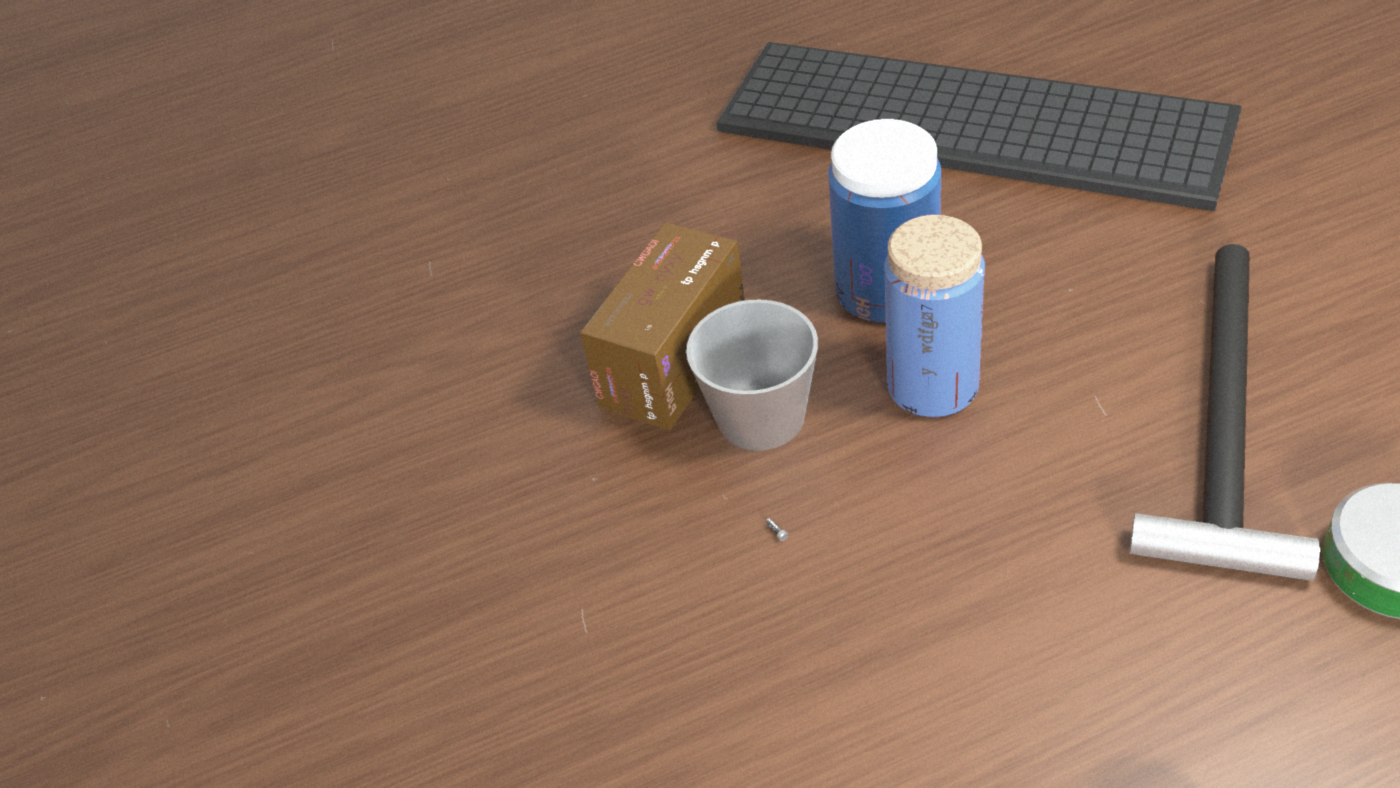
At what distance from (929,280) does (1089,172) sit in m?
0.32

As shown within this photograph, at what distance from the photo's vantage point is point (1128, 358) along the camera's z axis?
1009 millimetres

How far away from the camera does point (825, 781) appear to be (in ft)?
2.67

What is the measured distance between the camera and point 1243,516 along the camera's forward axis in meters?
0.89

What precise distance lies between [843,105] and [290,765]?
727 millimetres

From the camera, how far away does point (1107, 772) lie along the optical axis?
796 mm

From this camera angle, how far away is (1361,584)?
83.4 centimetres

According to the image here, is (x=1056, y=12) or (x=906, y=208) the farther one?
(x=1056, y=12)

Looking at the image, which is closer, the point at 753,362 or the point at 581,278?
the point at 753,362

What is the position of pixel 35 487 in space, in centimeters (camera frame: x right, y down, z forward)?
(-50.8, 7.1, 105.0)

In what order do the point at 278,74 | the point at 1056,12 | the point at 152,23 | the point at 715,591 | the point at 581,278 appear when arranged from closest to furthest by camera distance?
the point at 715,591
the point at 581,278
the point at 1056,12
the point at 278,74
the point at 152,23

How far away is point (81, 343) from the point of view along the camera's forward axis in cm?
115.7

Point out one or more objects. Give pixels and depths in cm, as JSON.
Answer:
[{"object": "jar", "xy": [876, 201], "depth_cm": 97.3}]

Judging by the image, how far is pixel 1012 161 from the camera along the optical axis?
3.787 ft

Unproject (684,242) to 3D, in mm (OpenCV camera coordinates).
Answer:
(-12, -114, 1030)

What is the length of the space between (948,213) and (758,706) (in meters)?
0.48

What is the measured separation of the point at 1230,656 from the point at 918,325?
28.4 centimetres

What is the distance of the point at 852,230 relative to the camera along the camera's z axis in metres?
1.00
